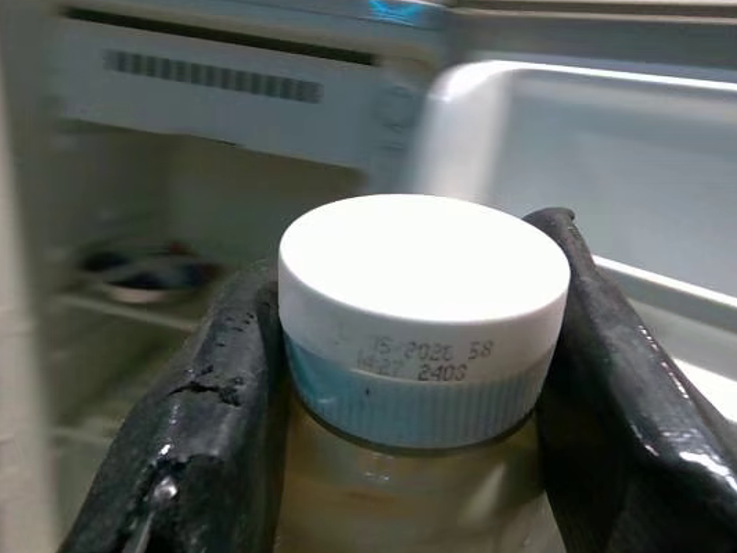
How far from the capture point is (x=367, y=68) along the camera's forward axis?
465 mm

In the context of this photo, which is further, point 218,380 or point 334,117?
point 334,117

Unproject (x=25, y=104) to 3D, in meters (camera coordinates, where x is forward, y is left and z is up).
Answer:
(0.519, 0.325, 0.163)

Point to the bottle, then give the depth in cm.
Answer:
(409, 480), 6.9 cm

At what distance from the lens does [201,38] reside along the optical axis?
49.8 centimetres

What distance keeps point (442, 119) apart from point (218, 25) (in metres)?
0.30

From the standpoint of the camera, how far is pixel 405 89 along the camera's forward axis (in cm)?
46.2

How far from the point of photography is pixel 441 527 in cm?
7.3

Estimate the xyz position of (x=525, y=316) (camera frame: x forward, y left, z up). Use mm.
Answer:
(61, -17, -4)

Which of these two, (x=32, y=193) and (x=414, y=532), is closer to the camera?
(x=414, y=532)

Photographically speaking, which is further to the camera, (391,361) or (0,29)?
(0,29)

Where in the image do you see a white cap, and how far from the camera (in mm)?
(421,294), 63 mm

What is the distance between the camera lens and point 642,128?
0.912 ft

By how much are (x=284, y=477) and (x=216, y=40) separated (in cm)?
50.3

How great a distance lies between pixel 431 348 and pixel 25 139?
1.951ft

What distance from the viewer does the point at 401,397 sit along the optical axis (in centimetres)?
6.3

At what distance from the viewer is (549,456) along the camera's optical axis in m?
0.08

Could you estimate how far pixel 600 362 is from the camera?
65mm

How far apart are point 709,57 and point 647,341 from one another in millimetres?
296
